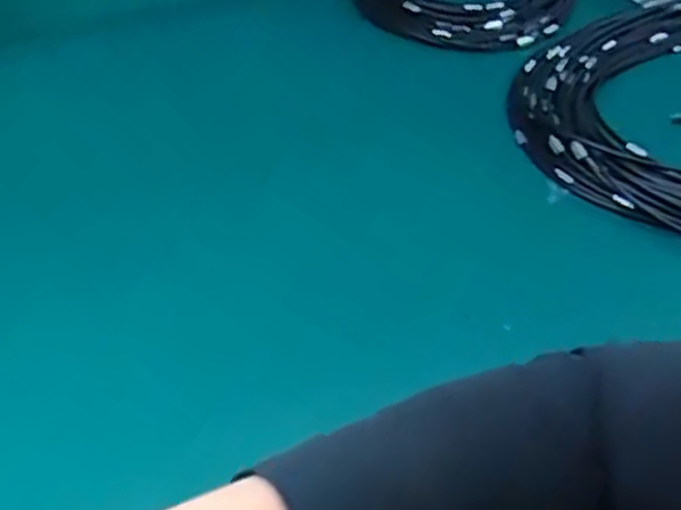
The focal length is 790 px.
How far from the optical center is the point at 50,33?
87.6 centimetres

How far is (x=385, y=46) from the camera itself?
0.793 m

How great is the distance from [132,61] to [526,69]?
470 mm

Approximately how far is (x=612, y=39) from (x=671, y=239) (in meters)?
0.255

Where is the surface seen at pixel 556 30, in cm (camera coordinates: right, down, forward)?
(21.1, -22.0, 76.4)

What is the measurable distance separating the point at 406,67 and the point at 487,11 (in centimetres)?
9.7

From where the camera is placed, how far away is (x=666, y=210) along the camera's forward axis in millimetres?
567

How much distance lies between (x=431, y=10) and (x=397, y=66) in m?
0.074

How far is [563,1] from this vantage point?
2.532 feet

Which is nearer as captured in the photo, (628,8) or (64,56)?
(628,8)

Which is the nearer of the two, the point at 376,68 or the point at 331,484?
the point at 331,484

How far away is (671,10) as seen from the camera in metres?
0.763

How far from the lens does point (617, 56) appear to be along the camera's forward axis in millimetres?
727

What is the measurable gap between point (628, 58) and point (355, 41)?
27.2 cm

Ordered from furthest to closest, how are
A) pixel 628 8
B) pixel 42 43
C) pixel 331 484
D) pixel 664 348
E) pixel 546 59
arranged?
pixel 42 43
pixel 628 8
pixel 546 59
pixel 664 348
pixel 331 484

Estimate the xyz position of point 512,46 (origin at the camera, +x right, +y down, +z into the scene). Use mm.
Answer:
(165, -201, 750)

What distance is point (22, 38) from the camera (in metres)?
0.865

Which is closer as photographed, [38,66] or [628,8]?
[628,8]

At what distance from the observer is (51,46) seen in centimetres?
87.9

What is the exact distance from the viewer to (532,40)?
0.747 m

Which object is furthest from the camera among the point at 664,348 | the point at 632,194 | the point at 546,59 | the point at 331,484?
the point at 546,59

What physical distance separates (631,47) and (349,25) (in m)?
0.281

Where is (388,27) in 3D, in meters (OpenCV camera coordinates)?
(0.048, -0.229, 0.782)
